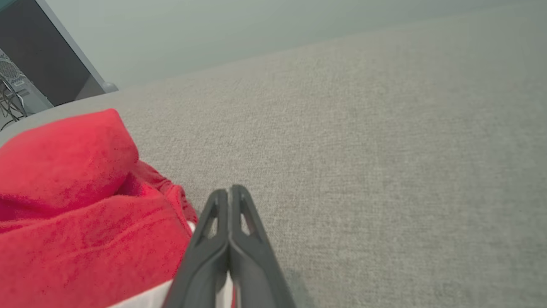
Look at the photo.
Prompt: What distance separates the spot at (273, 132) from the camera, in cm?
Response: 21.6 cm

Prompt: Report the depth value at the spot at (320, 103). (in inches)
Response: 9.0 in

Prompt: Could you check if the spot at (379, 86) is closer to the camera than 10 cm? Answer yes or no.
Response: No

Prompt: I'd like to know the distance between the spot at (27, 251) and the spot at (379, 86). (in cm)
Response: 21.5 cm

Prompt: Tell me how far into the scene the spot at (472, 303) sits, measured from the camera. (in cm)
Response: 12.3 cm

